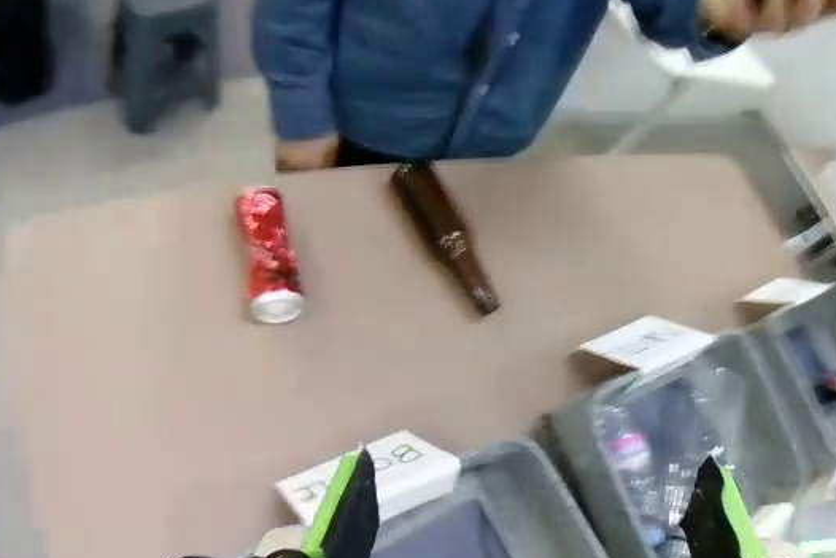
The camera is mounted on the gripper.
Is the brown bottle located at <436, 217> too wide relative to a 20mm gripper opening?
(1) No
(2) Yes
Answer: (2) Yes
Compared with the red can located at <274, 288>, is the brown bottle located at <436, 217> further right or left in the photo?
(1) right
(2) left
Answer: (1) right
